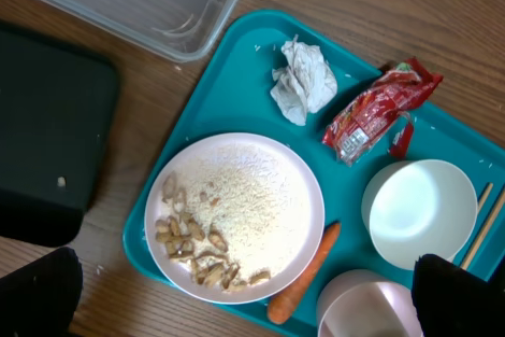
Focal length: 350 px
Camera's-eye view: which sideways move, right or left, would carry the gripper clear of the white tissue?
Left.

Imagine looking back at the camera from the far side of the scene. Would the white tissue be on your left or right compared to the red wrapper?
Right.

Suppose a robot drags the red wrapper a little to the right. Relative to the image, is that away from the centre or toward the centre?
Away from the centre.

